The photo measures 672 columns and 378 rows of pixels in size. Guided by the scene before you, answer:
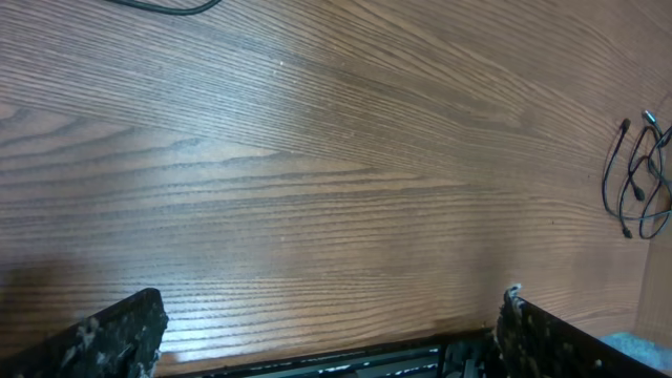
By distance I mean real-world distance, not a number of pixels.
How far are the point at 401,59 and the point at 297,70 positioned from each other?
0.126m

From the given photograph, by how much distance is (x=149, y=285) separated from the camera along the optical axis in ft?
0.909

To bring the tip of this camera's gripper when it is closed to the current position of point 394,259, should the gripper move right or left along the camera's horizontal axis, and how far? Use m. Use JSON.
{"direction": "right", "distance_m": 0.068}

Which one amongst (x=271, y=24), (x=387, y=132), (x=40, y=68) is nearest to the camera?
(x=40, y=68)

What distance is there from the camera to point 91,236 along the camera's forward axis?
0.833ft

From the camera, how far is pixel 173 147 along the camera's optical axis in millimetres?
274

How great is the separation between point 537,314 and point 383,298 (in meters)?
0.335

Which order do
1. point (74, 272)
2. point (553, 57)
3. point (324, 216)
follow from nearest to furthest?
point (74, 272)
point (324, 216)
point (553, 57)

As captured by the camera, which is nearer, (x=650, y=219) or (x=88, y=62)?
(x=88, y=62)

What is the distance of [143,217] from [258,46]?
173 mm

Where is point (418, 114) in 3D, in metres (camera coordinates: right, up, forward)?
(0.094, 0.086, 0.393)

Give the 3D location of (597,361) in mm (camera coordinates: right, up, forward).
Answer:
(48, -31, 62)

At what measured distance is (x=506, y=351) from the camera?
9.2cm

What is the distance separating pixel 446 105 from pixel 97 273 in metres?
0.390

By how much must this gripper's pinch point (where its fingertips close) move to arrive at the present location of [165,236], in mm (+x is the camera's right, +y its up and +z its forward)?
(-140, -5, 184)

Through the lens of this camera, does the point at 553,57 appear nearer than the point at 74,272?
No

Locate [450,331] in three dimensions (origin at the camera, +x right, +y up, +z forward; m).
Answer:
(0.156, -0.194, 0.464)

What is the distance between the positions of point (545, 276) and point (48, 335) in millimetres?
645

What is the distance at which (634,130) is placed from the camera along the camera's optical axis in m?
0.666

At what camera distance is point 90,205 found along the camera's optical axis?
251mm

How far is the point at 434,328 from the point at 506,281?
151mm

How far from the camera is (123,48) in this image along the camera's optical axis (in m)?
0.250

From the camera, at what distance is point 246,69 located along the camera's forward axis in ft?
0.967

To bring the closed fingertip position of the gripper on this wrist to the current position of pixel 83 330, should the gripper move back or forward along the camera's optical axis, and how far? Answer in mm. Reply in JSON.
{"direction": "back", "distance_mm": 28}

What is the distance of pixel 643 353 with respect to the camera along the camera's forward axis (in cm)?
76.2

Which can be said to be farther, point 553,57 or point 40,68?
point 553,57

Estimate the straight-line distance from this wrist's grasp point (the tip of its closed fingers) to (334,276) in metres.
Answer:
0.274
